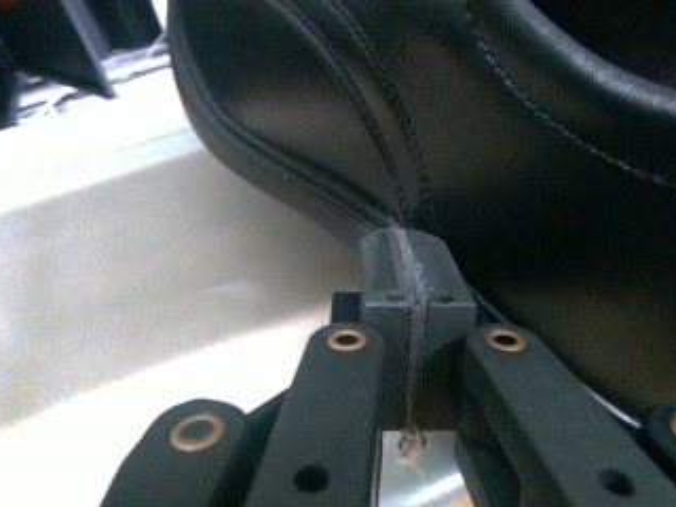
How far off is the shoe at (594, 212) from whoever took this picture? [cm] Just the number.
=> 9.1
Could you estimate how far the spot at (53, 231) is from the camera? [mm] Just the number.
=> 241
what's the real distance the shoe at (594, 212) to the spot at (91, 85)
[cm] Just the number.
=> 193.4
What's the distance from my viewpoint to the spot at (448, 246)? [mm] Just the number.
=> 100
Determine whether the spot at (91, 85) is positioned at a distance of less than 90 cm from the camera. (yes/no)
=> No.
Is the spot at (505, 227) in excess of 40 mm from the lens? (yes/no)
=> Yes.
